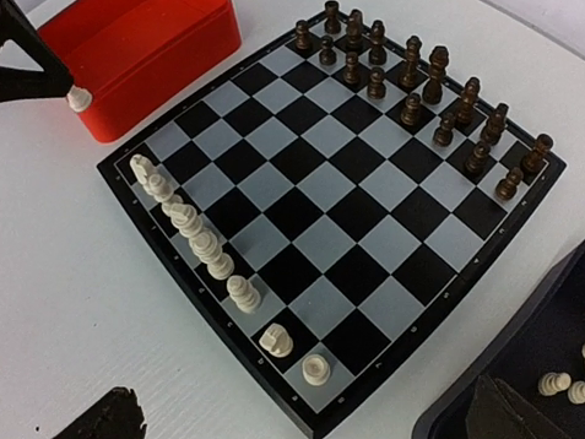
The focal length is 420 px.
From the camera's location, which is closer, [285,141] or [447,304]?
[447,304]

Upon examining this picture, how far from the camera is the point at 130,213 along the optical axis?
314 millimetres

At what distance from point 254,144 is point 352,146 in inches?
3.04

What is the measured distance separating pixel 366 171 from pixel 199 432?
0.219m

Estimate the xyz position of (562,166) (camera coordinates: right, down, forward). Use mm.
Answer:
(219, -41, 293)

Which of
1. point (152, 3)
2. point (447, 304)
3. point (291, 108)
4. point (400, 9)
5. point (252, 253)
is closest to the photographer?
point (447, 304)

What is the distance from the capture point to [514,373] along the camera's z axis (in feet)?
0.798

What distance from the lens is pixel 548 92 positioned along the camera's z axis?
34.4 centimetres

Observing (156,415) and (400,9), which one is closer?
(156,415)

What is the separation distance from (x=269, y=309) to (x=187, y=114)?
0.188m

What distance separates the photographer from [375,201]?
295 millimetres

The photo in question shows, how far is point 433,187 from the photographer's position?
296mm

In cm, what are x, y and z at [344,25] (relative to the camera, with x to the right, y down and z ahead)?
(5.1, -19.4, 38.8)

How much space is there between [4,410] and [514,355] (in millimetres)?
388

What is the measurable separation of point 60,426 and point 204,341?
0.135 metres

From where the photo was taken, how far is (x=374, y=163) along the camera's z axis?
0.309 meters

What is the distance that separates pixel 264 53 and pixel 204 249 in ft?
0.733

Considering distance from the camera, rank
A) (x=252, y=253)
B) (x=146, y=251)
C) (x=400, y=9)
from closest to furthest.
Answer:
(x=252, y=253) → (x=146, y=251) → (x=400, y=9)

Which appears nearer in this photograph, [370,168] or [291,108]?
[370,168]

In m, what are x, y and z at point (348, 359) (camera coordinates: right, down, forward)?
(0.034, 0.087, 0.250)

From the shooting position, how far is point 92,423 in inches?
2.93

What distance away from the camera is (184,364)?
0.896ft

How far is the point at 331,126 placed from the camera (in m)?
0.328
